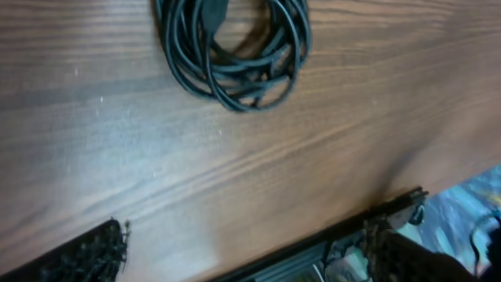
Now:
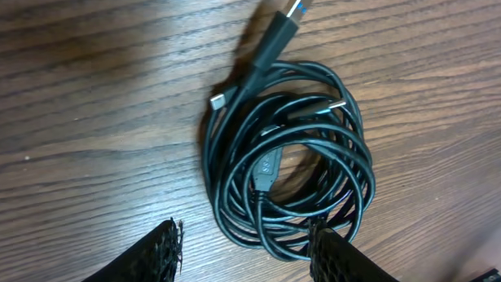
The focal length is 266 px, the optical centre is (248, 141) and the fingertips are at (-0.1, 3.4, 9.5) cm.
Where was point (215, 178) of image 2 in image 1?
[166, 11]
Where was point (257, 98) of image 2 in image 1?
out of view
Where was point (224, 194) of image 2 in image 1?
[174, 27]
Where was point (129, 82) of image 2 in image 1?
out of view
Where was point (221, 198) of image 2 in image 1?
[171, 32]
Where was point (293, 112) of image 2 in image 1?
out of view
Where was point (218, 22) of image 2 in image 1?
out of view
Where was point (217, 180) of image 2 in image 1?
[167, 12]
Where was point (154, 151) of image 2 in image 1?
out of view
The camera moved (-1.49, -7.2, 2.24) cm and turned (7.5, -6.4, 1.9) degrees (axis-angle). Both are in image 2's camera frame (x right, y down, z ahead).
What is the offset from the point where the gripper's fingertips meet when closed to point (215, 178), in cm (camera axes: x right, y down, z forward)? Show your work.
In image 1: (166, 11)
Lens distortion: small
Corrected for the turn = (166, 11) rotated by (-7.5, 6.4, -1.9) degrees = (198, 57)
Shift in y = 57 − 178 = -121 px
Pixels from centre = 57 − 141 = -84 px
Depth = (focal length × move down − pixels from centre × move ahead) ÷ shift = (266 × (-7.2) − (-84) × 2.24) ÷ (-121) = (-1915.2 − (-188.16)) ÷ (-121) = -1727.04 ÷ (-121) = 14.3 cm
Right of the camera = (x − centre x) × depth ÷ focal length = (215 − 248) × 14.3 ÷ 266 = -1.8 cm
Down from the camera = (y − centre y) × depth ÷ focal length = (178 − 141) × 14.3 ÷ 266 = 2.0 cm
Offset = (right, down, depth) − fingertips = (-1.8, 2.0, 14.3) − (-0.1, 3.4, 9.5) = (-1.7, -1.4, 4.8) cm
Between the fingers? no
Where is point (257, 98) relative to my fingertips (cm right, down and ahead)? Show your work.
In image 1: out of view, so can't triangulate
Estimated depth ≈ 14.3 cm
Right of the camera = (x − centre x) × depth ÷ focal length = (257 − 248) × 14.3 ÷ 266 = 0.5 cm
Down from the camera = (y − centre y) × depth ÷ focal length = (98 − 141) × 14.3 ÷ 266 = -2.3 cm
Offset = (right, down, depth) − fingertips = (0.5, -2.3, 14.3) − (-0.1, 3.4, 9.5) = (0.6, -5.7, 4.8) cm
Between the fingers? no
